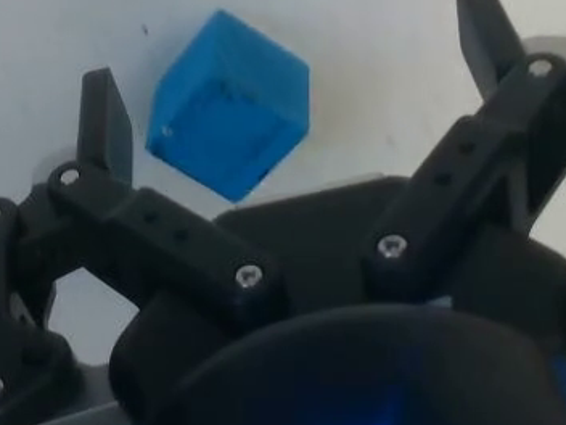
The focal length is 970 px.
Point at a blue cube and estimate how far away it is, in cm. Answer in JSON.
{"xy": [232, 100], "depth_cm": 38.8}
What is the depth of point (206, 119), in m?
0.394
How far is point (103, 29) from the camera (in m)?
0.431
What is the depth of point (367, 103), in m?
0.442
